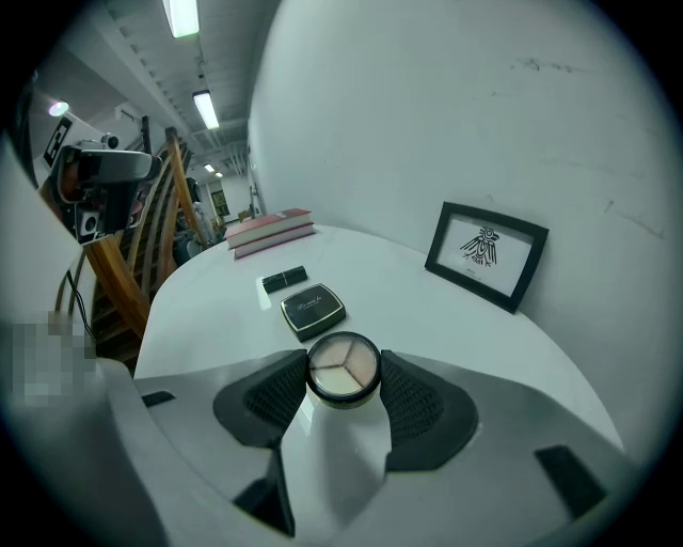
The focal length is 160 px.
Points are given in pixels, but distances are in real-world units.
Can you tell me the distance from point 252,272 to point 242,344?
18.6cm

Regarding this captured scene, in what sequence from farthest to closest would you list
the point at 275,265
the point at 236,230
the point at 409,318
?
the point at 236,230, the point at 275,265, the point at 409,318

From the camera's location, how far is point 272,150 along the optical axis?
1040 mm

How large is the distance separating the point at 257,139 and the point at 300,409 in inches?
92.04

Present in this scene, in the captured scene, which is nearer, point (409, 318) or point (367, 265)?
point (409, 318)

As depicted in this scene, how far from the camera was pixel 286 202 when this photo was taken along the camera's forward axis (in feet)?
3.719

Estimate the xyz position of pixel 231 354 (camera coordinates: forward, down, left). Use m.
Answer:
(0.155, 0.096, 0.127)

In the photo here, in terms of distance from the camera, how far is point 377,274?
0.265 m

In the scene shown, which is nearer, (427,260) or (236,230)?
(427,260)

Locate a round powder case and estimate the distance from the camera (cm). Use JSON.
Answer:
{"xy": [343, 370], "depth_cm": 9.7}

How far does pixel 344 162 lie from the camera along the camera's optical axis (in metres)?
0.415

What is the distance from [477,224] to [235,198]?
5.406 meters

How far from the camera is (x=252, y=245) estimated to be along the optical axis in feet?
1.342

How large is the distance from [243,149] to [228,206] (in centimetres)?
172.1

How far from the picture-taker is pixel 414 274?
9.92 inches

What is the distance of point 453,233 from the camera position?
21.3 centimetres

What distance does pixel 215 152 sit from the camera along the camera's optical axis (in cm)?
272.3

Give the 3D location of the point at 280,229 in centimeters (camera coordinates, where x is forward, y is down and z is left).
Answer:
(43.2, -12.2, 16.8)
